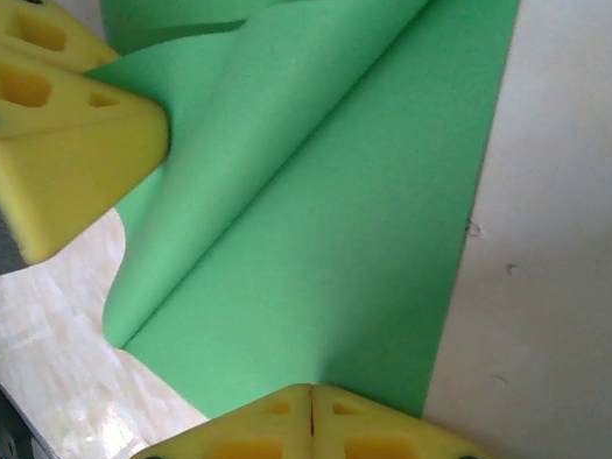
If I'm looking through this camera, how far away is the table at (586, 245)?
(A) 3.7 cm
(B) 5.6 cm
B
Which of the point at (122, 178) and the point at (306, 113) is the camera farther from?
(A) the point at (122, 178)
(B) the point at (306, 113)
A
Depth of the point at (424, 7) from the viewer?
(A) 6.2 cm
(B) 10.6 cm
A
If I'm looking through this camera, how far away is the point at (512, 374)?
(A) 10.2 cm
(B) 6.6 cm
B
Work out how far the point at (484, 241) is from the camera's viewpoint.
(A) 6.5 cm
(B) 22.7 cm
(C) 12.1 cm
A
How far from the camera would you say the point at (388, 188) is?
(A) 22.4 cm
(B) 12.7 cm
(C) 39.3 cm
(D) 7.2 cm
D
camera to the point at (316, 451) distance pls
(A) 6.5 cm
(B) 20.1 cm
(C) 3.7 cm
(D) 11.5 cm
A
